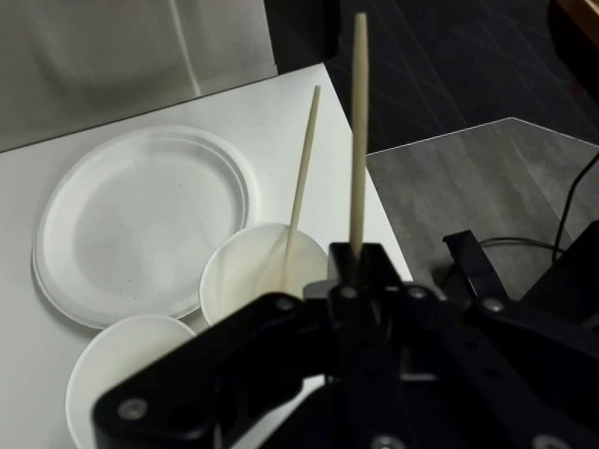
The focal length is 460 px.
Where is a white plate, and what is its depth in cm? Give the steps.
Location: (152, 200)
Edge pixels: (79, 322), (200, 130)
Apparent size = sqrt((200 - 79)**2 + (322 - 130)**2) = 227 px
Actual size ~ 22.2 cm
Distance = focal length * actual size / apparent size = 460 * 22.2 / 227 = 45.0 cm
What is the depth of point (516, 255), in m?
1.280
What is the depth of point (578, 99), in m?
1.511
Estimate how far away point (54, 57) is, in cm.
45.2
